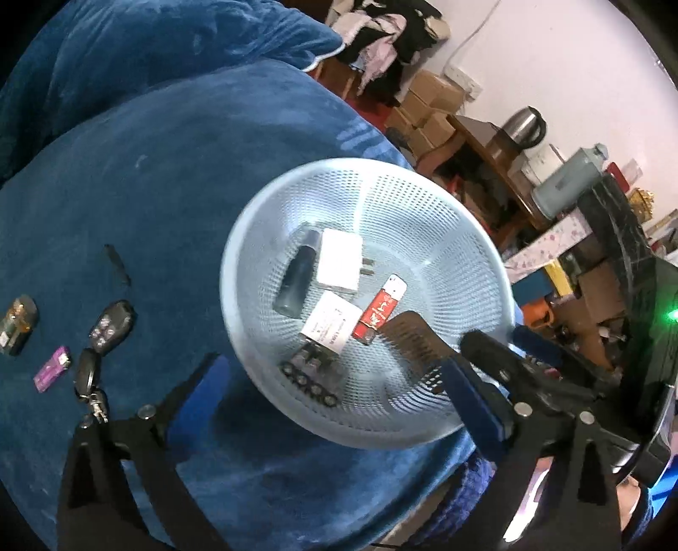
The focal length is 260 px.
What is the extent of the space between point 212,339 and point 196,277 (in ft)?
0.215

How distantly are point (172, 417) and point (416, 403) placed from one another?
0.202 meters

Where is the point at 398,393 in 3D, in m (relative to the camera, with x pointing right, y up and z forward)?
(0.058, -0.104, 0.229)

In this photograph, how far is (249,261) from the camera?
0.196 metres

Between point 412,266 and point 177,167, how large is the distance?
342 millimetres

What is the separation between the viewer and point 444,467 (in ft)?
0.663

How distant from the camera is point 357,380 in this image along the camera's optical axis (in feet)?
0.756

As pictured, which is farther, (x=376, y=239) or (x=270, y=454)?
(x=376, y=239)

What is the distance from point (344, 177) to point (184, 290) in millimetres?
197

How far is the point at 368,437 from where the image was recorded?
0.478 ft

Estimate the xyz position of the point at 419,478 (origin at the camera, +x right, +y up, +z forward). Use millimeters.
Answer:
(82, -196, 199)

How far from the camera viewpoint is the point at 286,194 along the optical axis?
0.730 ft

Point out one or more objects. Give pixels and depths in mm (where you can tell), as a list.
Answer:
- dark bottle (295, 279): 235 mm
- purple stick (52, 368)
- pale blue perforated basket (237, 271): 172 mm
- small amber bottle (18, 325)
- red lighter (382, 307): 253 mm

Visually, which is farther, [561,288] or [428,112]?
[428,112]

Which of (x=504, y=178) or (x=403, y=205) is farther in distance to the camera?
(x=504, y=178)

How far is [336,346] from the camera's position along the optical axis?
21.2cm

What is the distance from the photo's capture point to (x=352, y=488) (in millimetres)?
185

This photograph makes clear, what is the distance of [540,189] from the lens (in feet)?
2.203
